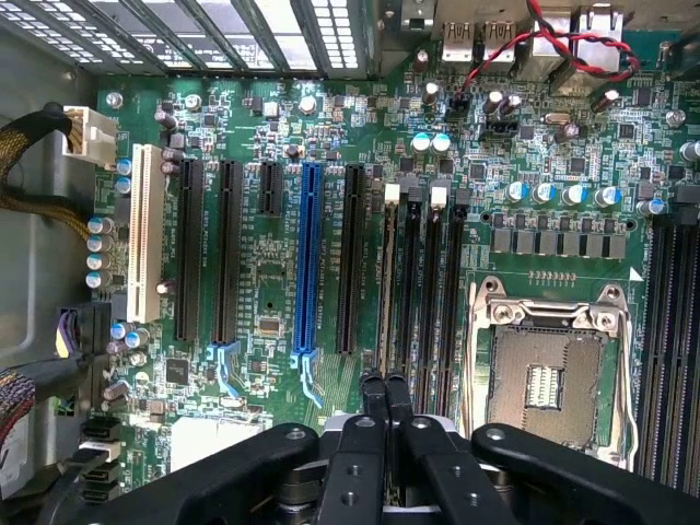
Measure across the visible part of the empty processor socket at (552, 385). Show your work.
Physical size ~ 4.9 cm
Edge pixels: (493, 378), (596, 391)
Apparent size = sqrt((596 - 493)**2 + (391 - 378)**2) = 104 px
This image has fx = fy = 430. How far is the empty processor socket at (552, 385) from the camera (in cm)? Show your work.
Depth = focal length * physical size / apparent size = 430 * 4.9 / 104 = 20.3 cm
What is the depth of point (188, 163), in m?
0.209
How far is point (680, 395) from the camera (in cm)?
19.8
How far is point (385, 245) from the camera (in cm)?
20.7
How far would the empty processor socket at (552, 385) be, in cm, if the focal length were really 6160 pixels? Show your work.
Depth = focal length * physical size / apparent size = 6160 * 4.9 / 104 = 290.2 cm
